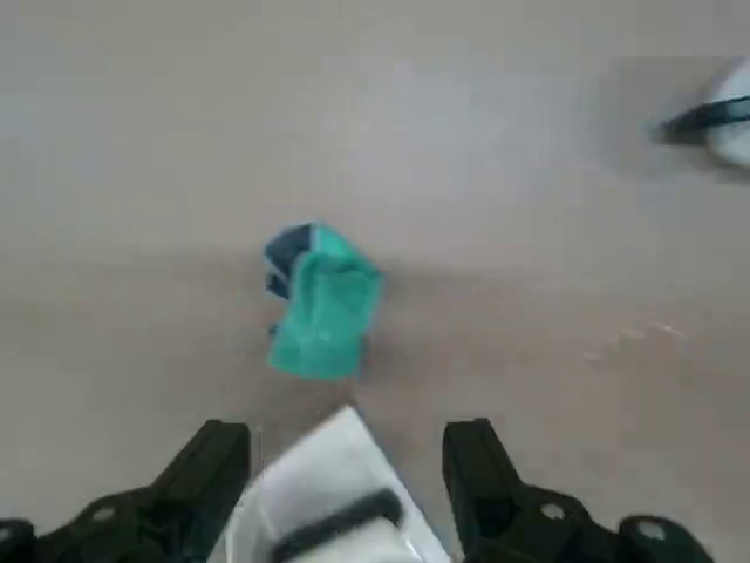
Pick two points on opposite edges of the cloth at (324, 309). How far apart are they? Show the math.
Actual size ~ 13.6 cm
Opposite edges: (321, 224), (328, 378)
Size in the image = sqrt((328 - 321)**2 + (378 - 224)**2) = 154 px
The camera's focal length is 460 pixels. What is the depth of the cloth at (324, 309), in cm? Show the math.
Depth = focal length * actual size / size in the image = 460 * 13.6 / 154 = 40.6 cm
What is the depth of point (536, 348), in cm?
42.0
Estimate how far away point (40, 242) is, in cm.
41.9
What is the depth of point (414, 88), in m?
0.378
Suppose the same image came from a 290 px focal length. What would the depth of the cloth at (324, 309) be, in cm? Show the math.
Depth = focal length * actual size / size in the image = 290 * 13.6 / 154 = 25.6 cm
